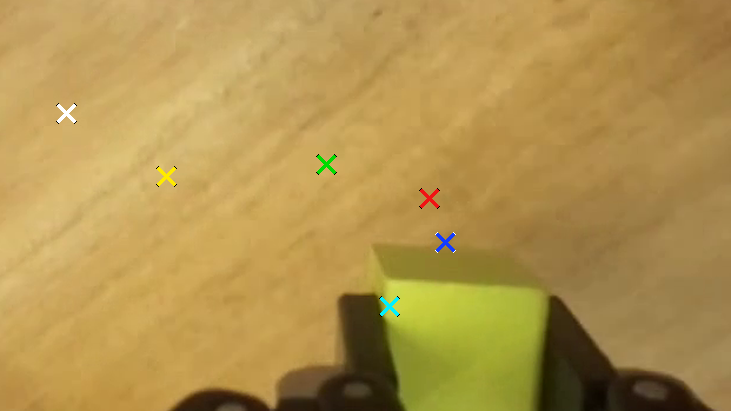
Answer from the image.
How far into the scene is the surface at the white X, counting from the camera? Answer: 23.4 centimetres, roughly.
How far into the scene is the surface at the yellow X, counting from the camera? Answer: Maybe 23.8 centimetres.
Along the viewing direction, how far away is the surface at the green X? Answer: Looks like 23.4 centimetres.
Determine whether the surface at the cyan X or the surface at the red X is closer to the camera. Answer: the surface at the cyan X
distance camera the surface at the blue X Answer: Maybe 24.0 centimetres.
